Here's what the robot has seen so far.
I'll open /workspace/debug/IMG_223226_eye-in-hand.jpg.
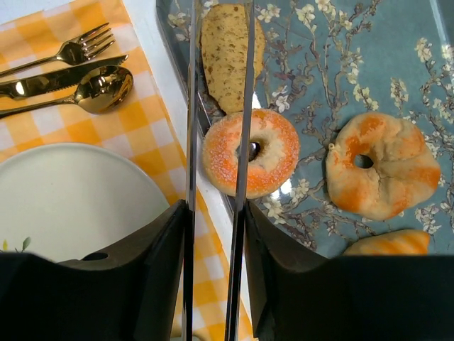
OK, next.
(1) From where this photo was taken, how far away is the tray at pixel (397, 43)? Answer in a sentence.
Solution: The estimated depth of the tray at pixel (397, 43) from the camera is 30.1 centimeters.
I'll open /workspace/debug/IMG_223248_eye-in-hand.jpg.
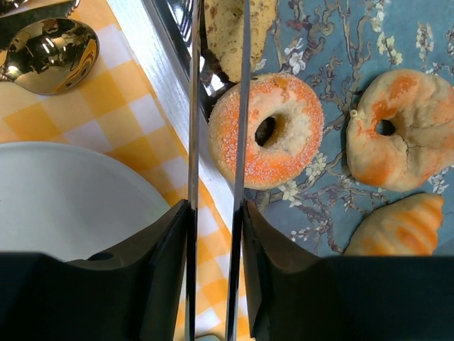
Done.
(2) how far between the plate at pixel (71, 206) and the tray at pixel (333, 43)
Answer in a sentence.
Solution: From the plate at pixel (71, 206) to the tray at pixel (333, 43) it is 25.0 centimeters.
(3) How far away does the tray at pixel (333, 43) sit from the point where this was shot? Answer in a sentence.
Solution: Measured from the camera, the tray at pixel (333, 43) is 23.4 centimeters away.
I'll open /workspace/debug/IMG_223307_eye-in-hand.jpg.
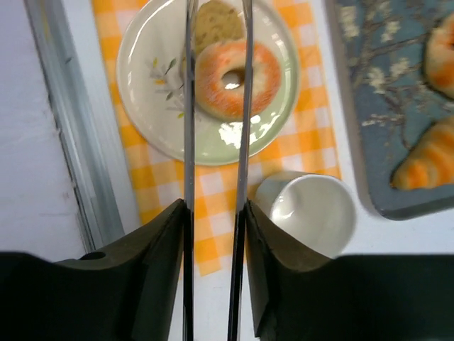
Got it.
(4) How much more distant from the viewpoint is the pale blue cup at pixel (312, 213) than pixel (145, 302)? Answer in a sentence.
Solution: The depth of the pale blue cup at pixel (312, 213) exceeds that of pixel (145, 302) by 22.2 centimeters.
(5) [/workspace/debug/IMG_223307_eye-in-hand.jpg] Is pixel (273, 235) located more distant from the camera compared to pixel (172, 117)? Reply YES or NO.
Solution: NO
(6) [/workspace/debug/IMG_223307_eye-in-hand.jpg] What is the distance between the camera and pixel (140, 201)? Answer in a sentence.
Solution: The camera is separated from pixel (140, 201) by 33.1 centimeters.
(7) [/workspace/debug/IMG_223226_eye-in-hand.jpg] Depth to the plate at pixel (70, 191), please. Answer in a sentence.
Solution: Measured from the camera, the plate at pixel (70, 191) is 27.7 centimeters away.
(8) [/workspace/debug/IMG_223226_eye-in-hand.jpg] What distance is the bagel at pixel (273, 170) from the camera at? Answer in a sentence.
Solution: Relative to the camera, the bagel at pixel (273, 170) sits at a depth of 25.8 centimeters.
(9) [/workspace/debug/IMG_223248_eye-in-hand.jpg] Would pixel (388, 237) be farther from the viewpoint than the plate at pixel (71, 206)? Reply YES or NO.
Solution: YES
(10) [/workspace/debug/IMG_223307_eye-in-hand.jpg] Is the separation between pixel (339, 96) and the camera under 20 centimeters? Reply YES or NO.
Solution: NO
